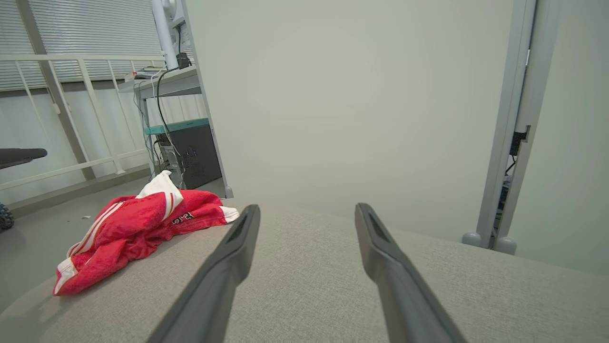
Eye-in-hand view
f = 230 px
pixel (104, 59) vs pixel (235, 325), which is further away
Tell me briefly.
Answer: pixel (104, 59)
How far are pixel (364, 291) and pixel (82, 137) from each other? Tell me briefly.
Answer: approx 290.2 cm
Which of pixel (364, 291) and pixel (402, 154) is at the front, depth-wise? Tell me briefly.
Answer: Should be pixel (364, 291).
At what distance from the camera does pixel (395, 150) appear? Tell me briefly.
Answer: 61.2 cm from the camera.
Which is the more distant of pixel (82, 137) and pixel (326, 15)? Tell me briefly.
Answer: It's pixel (82, 137).
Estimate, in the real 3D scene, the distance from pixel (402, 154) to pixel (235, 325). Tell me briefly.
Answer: The distance is about 53.8 cm.
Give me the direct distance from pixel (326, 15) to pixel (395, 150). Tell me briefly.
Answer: Estimated: 38.5 cm.
